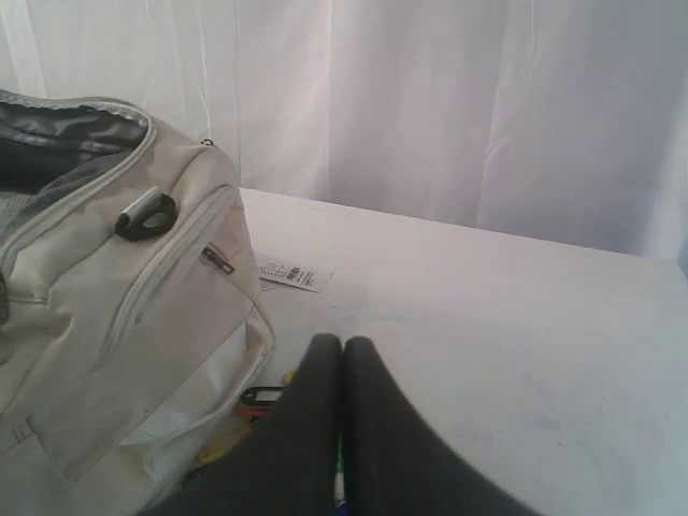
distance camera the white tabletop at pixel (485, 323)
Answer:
559 mm
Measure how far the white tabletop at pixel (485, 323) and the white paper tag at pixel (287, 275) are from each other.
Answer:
231 mm
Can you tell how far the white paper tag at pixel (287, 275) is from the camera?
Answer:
629 mm
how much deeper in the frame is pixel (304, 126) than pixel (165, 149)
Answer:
395 mm
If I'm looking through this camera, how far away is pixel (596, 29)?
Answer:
661 mm
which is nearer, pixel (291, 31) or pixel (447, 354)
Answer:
pixel (447, 354)
